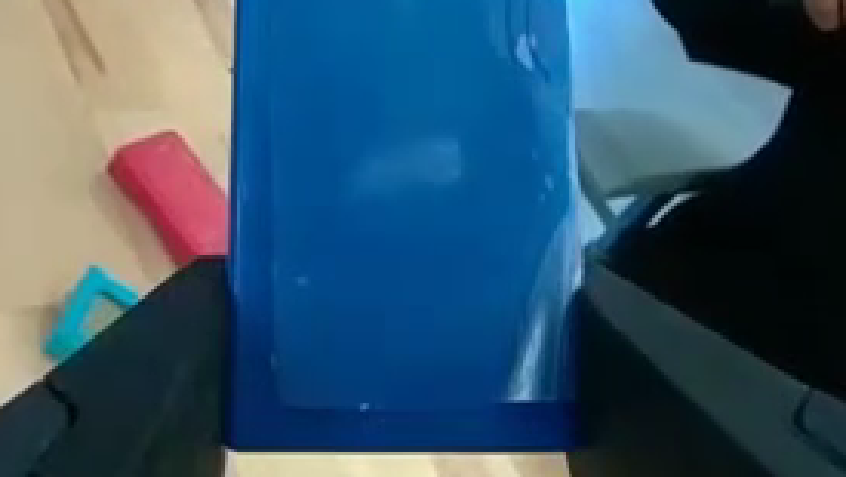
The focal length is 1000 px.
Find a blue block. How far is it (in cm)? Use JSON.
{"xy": [404, 238], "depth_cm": 9.8}
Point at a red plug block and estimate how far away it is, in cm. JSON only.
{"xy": [158, 170], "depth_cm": 42.4}
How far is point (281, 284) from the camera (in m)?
0.097
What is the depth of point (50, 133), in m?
0.430
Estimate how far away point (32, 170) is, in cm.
41.0
